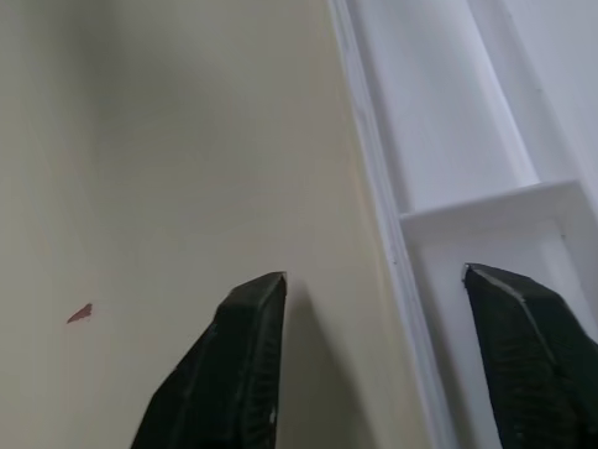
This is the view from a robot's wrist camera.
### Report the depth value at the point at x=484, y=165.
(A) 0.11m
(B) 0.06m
A

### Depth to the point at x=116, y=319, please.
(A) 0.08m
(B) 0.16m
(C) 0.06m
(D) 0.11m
D

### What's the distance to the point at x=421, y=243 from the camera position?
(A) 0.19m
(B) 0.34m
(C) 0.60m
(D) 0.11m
D

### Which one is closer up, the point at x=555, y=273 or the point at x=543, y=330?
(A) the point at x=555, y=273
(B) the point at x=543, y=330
B

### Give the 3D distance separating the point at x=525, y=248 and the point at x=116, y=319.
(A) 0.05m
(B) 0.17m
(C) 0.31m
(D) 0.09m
D

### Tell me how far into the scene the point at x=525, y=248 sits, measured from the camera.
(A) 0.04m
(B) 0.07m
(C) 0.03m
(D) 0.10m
D

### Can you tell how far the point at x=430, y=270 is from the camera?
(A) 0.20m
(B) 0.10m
B

